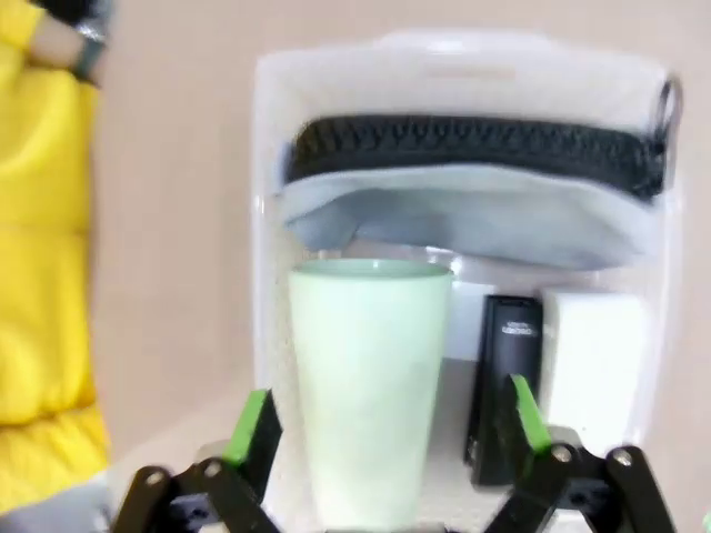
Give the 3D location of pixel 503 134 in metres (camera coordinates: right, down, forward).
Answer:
(0.056, -0.052, 0.140)

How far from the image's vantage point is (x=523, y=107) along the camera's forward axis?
23.4 cm

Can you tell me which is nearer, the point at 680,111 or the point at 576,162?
the point at 576,162

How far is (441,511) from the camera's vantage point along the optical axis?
0.873 ft

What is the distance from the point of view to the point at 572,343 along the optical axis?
174 mm

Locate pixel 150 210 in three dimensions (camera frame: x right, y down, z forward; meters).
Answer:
(-0.172, -0.052, 0.304)

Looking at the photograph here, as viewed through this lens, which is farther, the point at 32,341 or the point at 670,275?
the point at 32,341

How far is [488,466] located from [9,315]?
371mm

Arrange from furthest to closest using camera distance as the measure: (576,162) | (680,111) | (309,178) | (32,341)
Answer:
1. (32,341)
2. (680,111)
3. (309,178)
4. (576,162)

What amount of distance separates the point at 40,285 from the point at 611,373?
412 mm

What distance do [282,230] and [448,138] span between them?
9.5 cm

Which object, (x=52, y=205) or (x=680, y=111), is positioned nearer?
(x=680, y=111)

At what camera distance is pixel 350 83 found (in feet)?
0.819

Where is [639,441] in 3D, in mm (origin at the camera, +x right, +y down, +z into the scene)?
(213, 127, 231)

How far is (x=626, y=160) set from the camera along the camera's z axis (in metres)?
0.134

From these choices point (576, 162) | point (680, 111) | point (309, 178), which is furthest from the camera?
point (680, 111)

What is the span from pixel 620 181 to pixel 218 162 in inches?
10.39

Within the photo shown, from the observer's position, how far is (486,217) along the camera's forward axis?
0.577 ft

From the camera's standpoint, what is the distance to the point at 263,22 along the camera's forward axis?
0.268m

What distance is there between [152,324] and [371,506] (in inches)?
9.23

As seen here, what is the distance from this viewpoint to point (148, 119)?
0.981ft

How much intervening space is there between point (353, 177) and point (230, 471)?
0.118 meters

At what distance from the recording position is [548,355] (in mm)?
183
